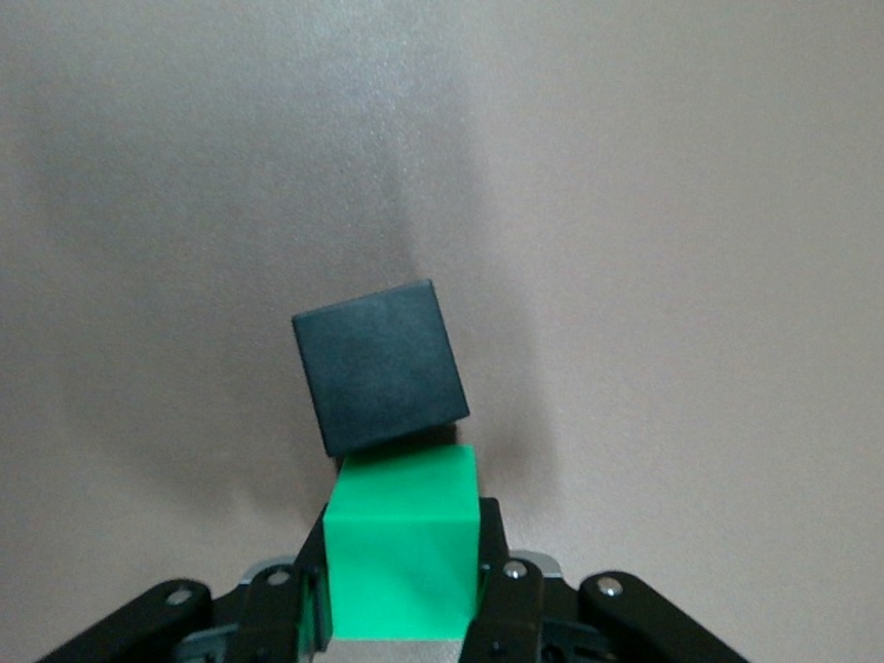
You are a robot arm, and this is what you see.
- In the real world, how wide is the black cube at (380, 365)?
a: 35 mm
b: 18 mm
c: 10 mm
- a
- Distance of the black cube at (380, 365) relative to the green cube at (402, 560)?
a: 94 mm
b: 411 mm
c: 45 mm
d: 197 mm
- c
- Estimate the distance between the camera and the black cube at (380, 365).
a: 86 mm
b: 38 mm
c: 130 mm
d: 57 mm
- c
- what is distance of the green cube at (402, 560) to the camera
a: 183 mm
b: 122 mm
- b
